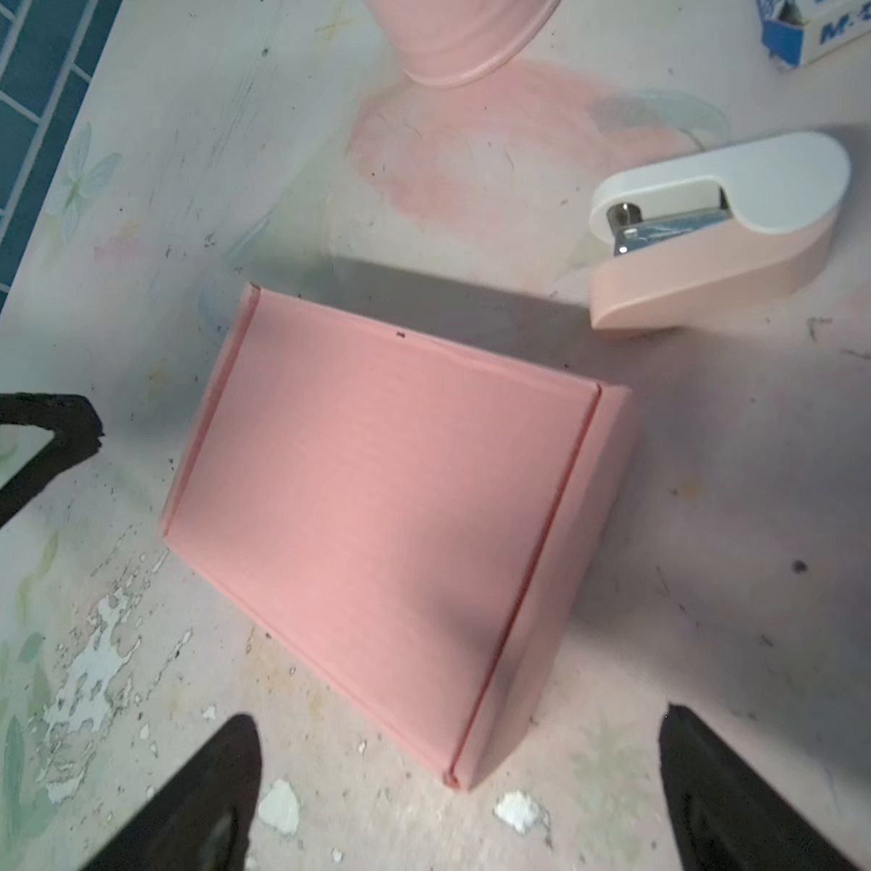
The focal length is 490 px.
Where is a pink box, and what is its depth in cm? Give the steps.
Location: (394, 488)
Edge pixels: (325, 679), (448, 342)
Apparent size = sqrt((448 - 325)**2 + (679 - 342)**2) = 359 px
Physical size ~ 10.2 cm
Depth = focal length * physical size / apparent size = 490 * 10.2 / 359 = 13.9 cm
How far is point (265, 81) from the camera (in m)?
0.311
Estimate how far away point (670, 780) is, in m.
0.089
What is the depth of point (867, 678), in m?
0.120
